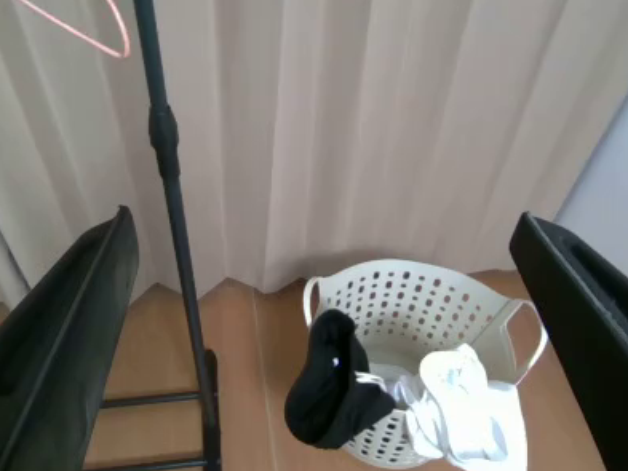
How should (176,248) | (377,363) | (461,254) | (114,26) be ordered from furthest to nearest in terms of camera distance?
(461,254), (377,363), (114,26), (176,248)

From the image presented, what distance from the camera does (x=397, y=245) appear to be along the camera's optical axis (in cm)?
147.9

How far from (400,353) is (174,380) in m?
0.588

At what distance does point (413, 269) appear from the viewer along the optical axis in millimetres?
1208

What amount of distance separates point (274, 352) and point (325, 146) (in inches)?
22.03

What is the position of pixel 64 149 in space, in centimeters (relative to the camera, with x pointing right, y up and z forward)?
(-50.1, 17.3, 102.2)

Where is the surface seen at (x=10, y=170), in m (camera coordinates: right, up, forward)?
(-0.632, 0.136, 1.048)

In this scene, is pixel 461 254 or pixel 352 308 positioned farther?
pixel 461 254

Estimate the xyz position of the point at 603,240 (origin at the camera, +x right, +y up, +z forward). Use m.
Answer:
(0.716, -0.013, 1.314)

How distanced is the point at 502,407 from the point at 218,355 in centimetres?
72.8

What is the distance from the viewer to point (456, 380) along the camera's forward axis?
3.028 ft

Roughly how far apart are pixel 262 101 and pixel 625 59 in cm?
78.1

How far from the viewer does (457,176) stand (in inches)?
51.87

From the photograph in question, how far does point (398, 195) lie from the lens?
1.330m

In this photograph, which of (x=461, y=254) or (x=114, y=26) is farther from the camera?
(x=461, y=254)

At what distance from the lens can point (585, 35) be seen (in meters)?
1.088

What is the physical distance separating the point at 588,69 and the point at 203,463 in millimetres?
1208

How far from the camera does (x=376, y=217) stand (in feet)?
4.506

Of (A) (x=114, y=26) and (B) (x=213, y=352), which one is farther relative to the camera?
(B) (x=213, y=352)

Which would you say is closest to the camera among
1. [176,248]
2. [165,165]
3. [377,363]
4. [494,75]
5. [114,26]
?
[165,165]

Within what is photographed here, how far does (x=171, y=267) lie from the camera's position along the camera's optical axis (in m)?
1.378

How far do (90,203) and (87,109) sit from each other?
0.219 metres

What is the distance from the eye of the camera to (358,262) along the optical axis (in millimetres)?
1475
